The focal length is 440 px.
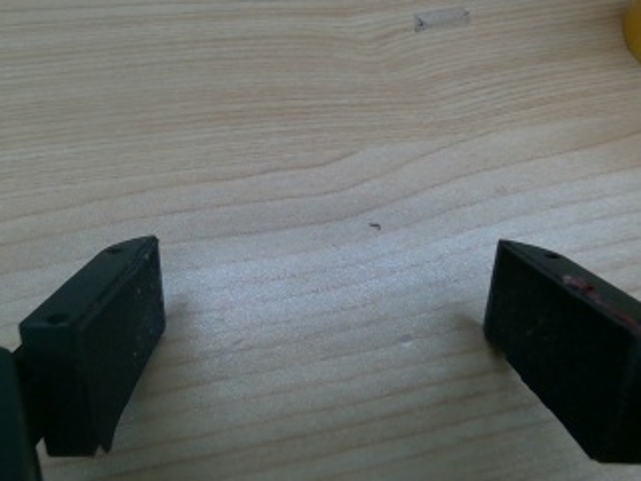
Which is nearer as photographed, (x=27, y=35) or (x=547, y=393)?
(x=547, y=393)

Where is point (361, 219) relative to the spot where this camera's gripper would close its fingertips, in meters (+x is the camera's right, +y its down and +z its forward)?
(0.011, -0.013, 0.004)

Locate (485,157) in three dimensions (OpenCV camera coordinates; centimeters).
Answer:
(4.8, -2.4, 13.2)

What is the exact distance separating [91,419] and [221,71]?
0.115 m

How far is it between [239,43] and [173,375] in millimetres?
112

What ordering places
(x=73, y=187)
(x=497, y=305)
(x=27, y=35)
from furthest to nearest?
(x=27, y=35) > (x=73, y=187) > (x=497, y=305)

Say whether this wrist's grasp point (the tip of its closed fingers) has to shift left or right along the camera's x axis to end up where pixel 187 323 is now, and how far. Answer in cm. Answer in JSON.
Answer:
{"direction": "left", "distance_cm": 3.1}

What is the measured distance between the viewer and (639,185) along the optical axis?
0.429ft

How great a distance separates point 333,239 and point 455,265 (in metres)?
0.032

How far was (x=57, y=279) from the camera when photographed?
0.102 m

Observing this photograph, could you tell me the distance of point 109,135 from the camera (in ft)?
0.411

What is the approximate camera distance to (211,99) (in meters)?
0.135

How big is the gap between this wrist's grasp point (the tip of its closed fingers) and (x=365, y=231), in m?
0.016

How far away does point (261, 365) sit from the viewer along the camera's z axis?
9.8cm

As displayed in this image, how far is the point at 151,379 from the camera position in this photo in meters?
0.094

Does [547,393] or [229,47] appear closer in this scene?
[547,393]

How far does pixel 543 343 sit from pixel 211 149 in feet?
0.315

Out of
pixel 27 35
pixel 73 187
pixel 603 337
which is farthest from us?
pixel 27 35

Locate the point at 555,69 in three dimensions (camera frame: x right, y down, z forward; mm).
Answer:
(78, -57, 152)

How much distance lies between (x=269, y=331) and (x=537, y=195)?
8.4 centimetres

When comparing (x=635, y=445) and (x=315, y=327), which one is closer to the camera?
(x=635, y=445)

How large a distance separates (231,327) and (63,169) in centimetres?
6.9

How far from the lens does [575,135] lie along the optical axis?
13.8 cm

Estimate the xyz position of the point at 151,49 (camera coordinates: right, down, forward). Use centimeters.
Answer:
(-5.8, -6.6, 14.4)

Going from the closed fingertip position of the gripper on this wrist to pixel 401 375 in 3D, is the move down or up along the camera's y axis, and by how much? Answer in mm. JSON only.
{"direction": "down", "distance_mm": 23}

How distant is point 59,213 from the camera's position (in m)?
0.111

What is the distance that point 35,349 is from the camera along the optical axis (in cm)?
5.7
